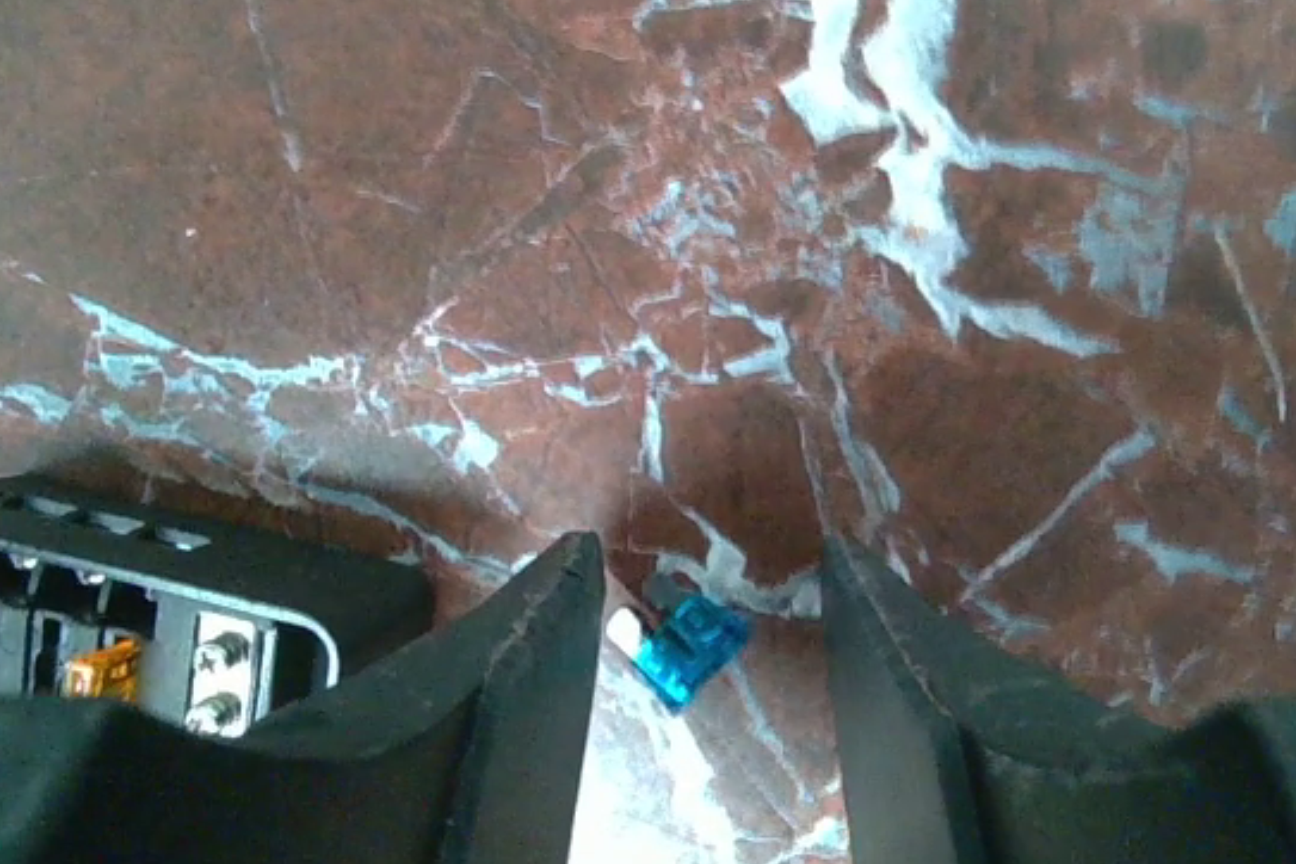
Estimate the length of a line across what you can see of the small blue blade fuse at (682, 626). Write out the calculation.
True size ≈ 1.6 cm
Endpoints: (641, 669), (708, 601)
Apparent size = sqrt((708 - 641)^2 + (669 - 601)^2) = 95 px
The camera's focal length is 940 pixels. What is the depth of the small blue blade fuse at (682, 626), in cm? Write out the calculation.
Depth = focal length * true size / apparent size = 940 * 1.6 / 95 = 15.8 cm
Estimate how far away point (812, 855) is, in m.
0.158
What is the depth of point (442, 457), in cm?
16.0
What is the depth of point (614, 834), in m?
0.163
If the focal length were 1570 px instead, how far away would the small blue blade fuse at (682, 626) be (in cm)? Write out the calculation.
Depth = focal length * true size / apparent size = 1570 * 1.6 / 95 = 26.4 cm
